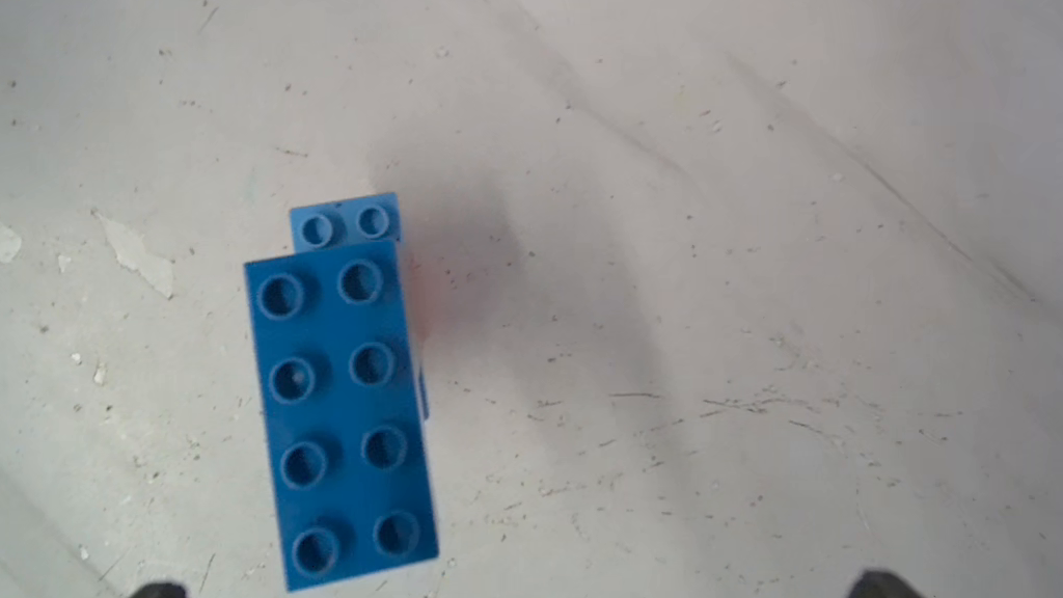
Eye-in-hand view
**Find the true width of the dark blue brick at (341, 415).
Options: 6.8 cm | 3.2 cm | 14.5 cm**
3.2 cm

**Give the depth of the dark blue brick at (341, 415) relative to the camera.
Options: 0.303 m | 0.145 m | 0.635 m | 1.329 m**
0.145 m

